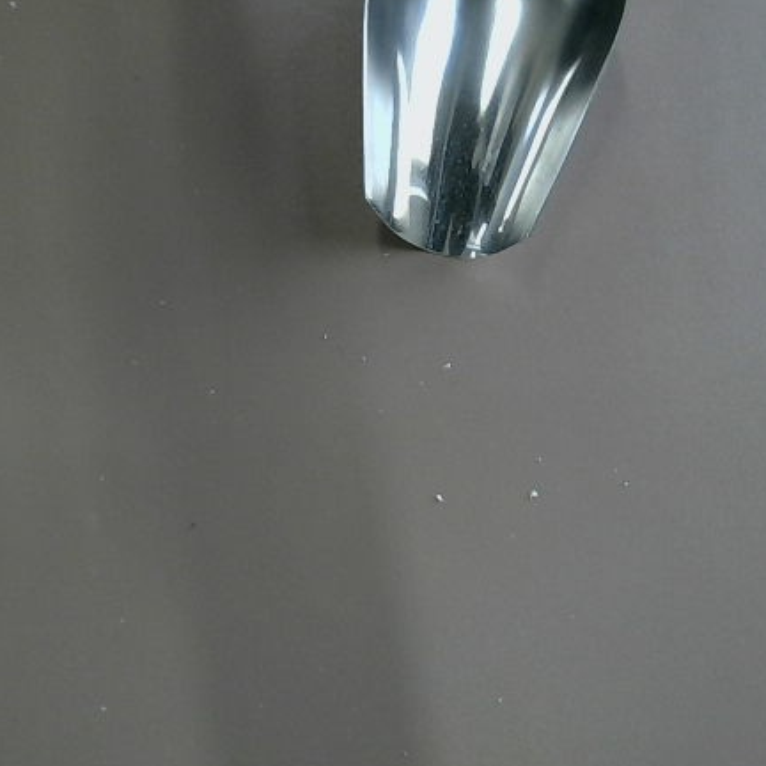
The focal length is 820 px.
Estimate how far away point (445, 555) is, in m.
0.342
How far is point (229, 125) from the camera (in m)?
0.348
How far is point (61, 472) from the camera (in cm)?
35.4
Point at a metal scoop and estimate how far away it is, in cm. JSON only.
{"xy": [492, 23], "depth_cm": 31.7}
